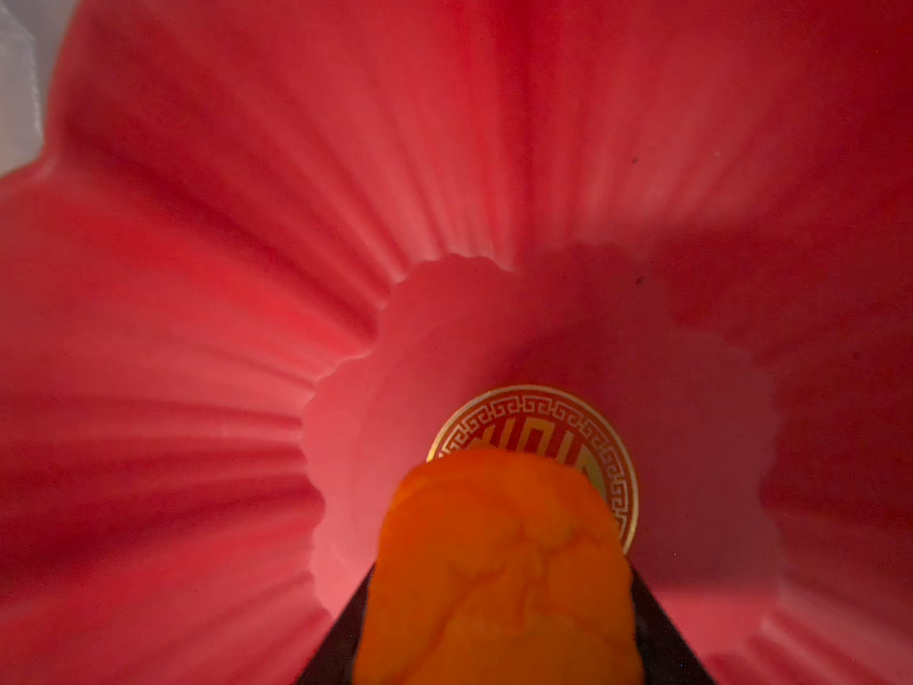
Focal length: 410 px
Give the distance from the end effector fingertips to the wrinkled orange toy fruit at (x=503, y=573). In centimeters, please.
About 3.4 centimeters.

